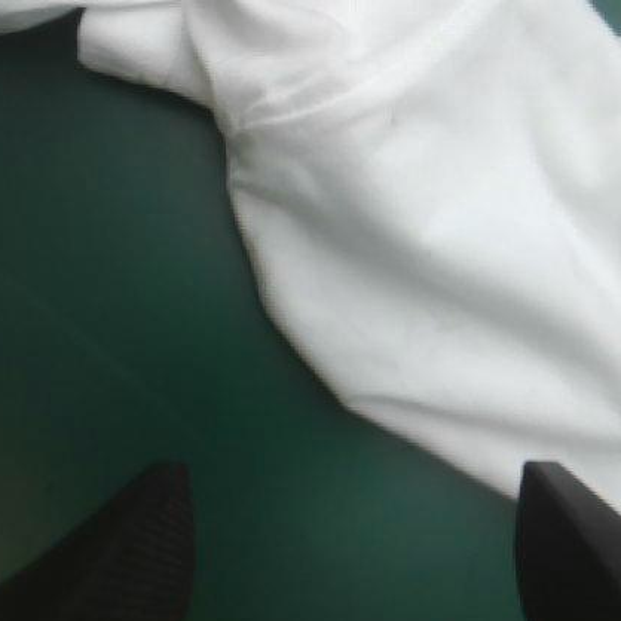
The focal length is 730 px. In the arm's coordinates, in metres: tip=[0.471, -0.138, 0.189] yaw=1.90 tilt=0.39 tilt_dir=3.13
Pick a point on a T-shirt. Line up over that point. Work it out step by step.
T-shirt: pixel (508, 223)
Going straight down, the gripper lands at: (313, 430)
Offset right in the image: about 0.056 m
Offset up in the image: about 0.059 m
Image right, in the arm's axes = (cos(yaw), sin(yaw)) = (cos(1.90), sin(1.90)) = (-0.323, 0.946)
Image up, in the arm's axes = (-sin(yaw), cos(yaw)) = (-0.946, -0.323)
Move = offset right * image right + offset up * image up = 0.056 * (-0.323, 0.946) + 0.059 * (-0.946, -0.323) = (-0.074, 0.034) m
Goal = tip + move = (0.471, -0.138) + (-0.074, 0.034) = (0.397, -0.104) m
Length of the move = sqrt((-0.074)^2 + 0.034^2) = 0.081 m
Lined up before the move (within 0.02 m)? 0.081 >= 0.02, so no
